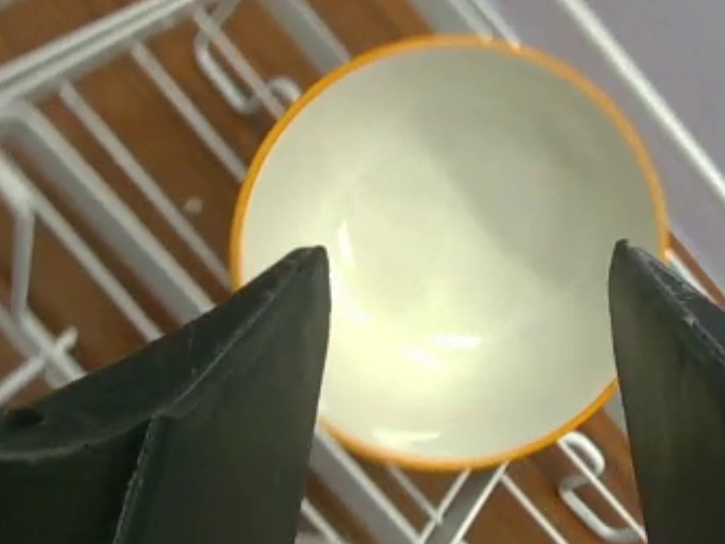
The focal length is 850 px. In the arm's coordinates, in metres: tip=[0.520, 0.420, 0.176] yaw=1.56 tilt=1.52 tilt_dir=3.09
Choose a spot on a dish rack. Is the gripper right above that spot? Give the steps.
Dish rack: pixel (82, 196)
Spot straight below the gripper: (164, 468)
Error right in the picture ≈ -0.052 m
Error up in the picture ≈ 0.042 m
Picture right, in the arm's axes = (cos(yaw), sin(yaw)) = (cos(1.56), sin(1.56)) = (0.011, 1.000)
Picture up, in the arm's axes = (-sin(yaw), cos(yaw)) = (-1.000, 0.011)
Move = error right · picture right + error up · picture up = -0.052 · (0.011, 1.000) + 0.042 · (-1.000, 0.011) = (-0.043, -0.052) m
Target = tip + move = (0.520, 0.420) + (-0.043, -0.052) = (0.477, 0.368) m
Length of the move = √((-0.043)² + (-0.052)²) = 0.067 m
Lined up (within 0.02 m)? 0.067 ≥ 0.02, so no
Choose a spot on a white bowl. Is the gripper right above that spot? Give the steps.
White bowl: pixel (470, 181)
Spot straight below the gripper: (164, 468)
Error right in the picture ≈ 0.037 m
Error up in the picture ≈ 0.061 m
Picture right, in the arm's axes = (cos(yaw), sin(yaw)) = (cos(1.56), sin(1.56)) = (0.011, 1.000)
Picture up, in the arm's axes = (-sin(yaw), cos(yaw)) = (-1.000, 0.011)
Move = error right · picture right + error up · picture up = 0.037 · (0.011, 1.000) + 0.061 · (-1.000, 0.011) = (-0.061, 0.038) m
Target = tip + move = (0.520, 0.420) + (-0.061, 0.038) = (0.459, 0.458) m
Length of the move = √((-0.061)² + 0.038²) = 0.072 m
Lined up (within 0.02 m)? 0.072 ≥ 0.02, so no
